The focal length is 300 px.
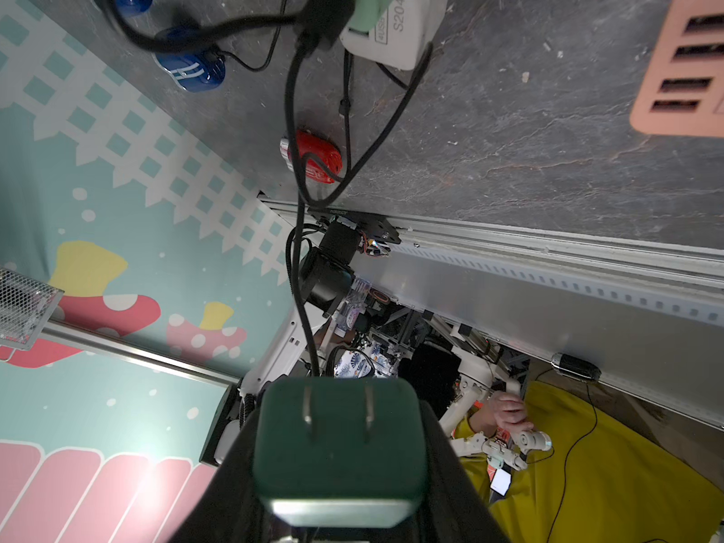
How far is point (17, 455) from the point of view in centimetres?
51.9

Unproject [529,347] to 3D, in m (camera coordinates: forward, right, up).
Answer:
(0.723, 0.369, -0.158)

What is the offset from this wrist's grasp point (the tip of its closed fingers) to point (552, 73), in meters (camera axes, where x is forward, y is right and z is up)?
(0.075, 0.110, 0.148)

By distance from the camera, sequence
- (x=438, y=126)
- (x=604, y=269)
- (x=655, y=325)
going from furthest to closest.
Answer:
(x=655, y=325) → (x=604, y=269) → (x=438, y=126)

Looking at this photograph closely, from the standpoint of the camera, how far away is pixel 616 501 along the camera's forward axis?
68.2cm

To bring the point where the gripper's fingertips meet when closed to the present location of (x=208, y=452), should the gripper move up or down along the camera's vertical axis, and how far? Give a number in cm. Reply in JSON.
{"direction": "down", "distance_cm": 21.4}

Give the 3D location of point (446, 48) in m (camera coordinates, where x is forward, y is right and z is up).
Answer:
(0.184, 0.049, 0.124)

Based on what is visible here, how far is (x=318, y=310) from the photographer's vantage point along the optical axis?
49.8 cm

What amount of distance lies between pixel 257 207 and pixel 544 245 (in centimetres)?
63.1

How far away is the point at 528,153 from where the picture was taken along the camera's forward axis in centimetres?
22.8

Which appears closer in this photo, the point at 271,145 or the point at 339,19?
the point at 339,19

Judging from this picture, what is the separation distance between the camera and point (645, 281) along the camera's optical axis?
301mm

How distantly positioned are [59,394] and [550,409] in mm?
1107

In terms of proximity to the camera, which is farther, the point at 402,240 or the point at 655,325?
the point at 402,240

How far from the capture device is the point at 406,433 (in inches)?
2.84

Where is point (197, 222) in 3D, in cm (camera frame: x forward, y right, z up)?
(65.4, -37.5, 10.3)

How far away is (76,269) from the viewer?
519 mm

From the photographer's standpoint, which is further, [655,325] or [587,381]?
[587,381]

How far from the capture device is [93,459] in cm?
60.8

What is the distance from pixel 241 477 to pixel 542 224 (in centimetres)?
30.8

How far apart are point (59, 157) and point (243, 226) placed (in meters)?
0.35

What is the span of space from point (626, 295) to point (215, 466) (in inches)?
15.84

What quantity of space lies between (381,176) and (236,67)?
18.3cm

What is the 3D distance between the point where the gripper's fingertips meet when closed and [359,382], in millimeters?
30

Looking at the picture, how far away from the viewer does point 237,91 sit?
329 millimetres

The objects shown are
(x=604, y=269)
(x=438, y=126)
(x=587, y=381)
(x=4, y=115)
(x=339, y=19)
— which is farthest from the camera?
(x=587, y=381)

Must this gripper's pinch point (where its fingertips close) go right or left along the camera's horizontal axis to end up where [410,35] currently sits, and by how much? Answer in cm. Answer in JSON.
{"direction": "right", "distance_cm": 3.2}
